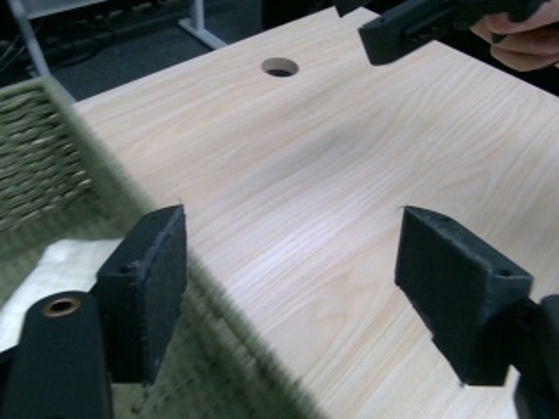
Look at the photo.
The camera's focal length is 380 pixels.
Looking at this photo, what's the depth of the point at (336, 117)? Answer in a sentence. The point at (336, 117) is at a depth of 44.3 centimeters.
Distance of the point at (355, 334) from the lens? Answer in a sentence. The point at (355, 334) has a depth from the camera of 28.1 centimeters.
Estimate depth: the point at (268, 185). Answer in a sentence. From the viewpoint of this photo, the point at (268, 185) is 36.3 centimeters away.
